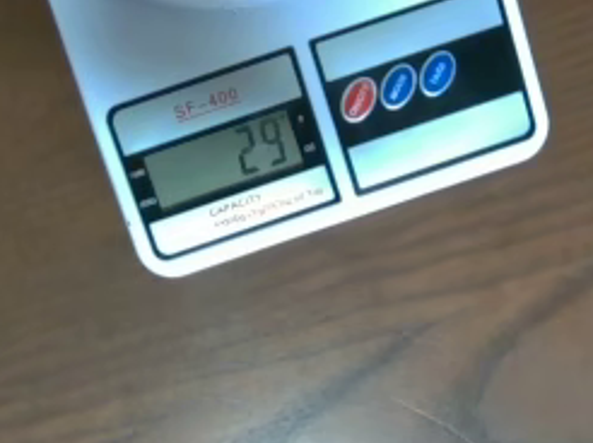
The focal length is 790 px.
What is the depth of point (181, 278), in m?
0.289
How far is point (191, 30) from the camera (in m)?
0.263
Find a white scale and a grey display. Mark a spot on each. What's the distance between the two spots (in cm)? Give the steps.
White scale: at (309, 90), depth ≈ 26.7 cm
Grey display: at (244, 152), depth ≈ 26.9 cm
Gap across the image ≈ 3.1 cm
Depth gap = 26.9 − 26.7 = 0.2 cm
Straight-line distance = √(gap across the image² + depth gap²) = √(3.1² + 0.2²) = 3.1 cm
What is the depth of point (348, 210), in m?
0.273
